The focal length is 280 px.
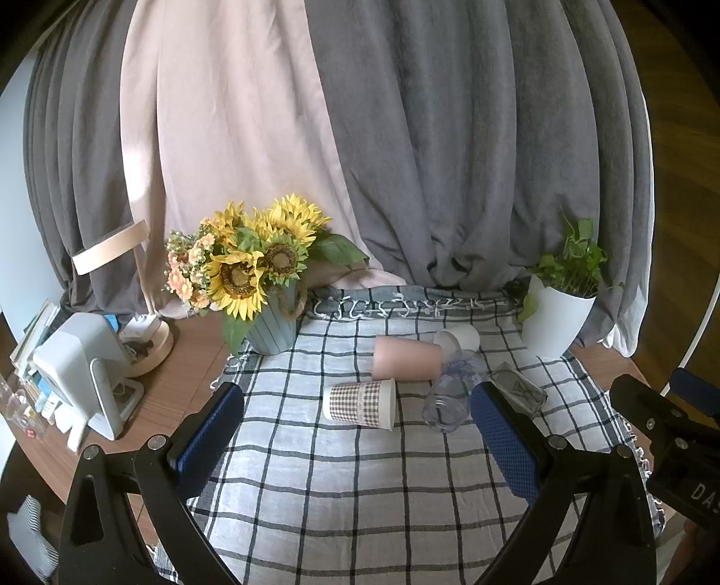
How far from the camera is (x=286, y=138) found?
1.399ft

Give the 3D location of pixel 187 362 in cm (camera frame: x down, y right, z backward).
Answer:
(10.7, -31.8, -45.1)

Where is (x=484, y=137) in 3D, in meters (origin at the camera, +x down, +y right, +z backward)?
(-0.287, 0.224, -0.365)

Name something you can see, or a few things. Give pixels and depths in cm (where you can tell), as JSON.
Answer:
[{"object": "clear square glass", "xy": [517, 388]}, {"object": "checked cloth", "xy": [338, 485], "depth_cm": 26.7}, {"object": "sunflower bouquet", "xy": [252, 261], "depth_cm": 28.6}]

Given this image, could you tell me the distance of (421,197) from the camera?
47.1cm

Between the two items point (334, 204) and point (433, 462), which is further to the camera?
point (334, 204)

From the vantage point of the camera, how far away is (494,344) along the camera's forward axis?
45.4 cm

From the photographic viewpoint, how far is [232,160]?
44.4 centimetres

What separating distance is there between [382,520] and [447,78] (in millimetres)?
633

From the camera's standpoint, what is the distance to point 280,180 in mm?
473

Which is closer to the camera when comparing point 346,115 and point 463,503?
point 463,503

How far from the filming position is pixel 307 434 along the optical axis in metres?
0.329

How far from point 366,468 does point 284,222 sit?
1.098ft

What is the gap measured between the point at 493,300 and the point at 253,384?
1.676ft

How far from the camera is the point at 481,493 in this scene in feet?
0.778

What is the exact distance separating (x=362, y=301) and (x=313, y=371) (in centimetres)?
20.8

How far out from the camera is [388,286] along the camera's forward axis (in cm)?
58.9

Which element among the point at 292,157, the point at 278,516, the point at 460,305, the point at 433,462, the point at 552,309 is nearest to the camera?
the point at 278,516
